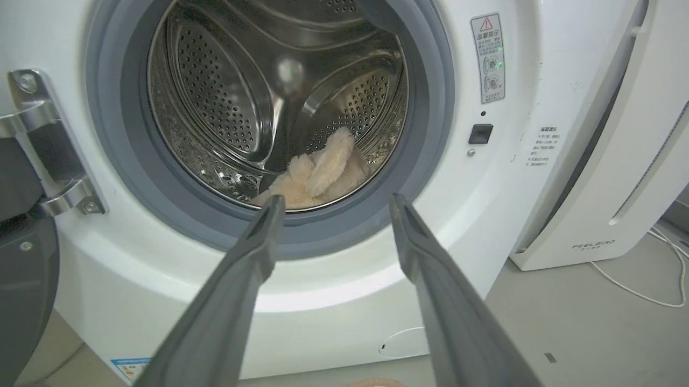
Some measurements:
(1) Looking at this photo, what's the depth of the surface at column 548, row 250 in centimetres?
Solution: From where the picture was taken, the surface at column 548, row 250 is about 66.3 centimetres away.
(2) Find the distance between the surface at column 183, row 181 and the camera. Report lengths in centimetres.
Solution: In camera coordinates, the surface at column 183, row 181 has a depth of 33.2 centimetres.
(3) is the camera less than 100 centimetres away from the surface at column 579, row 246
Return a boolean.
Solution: true
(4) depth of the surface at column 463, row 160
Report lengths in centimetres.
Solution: The distance from the camera to the surface at column 463, row 160 is 30.0 centimetres.
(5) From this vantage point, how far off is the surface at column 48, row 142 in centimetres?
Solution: The surface at column 48, row 142 sits 22.1 centimetres from the camera.
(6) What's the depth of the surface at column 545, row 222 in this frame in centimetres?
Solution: In this image, the depth of the surface at column 545, row 222 is roughly 63.9 centimetres.
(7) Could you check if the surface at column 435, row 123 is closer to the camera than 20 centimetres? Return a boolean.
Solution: false
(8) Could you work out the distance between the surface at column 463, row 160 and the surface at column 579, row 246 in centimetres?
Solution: The 3D distance between the surface at column 463, row 160 and the surface at column 579, row 246 comes to 64.7 centimetres.
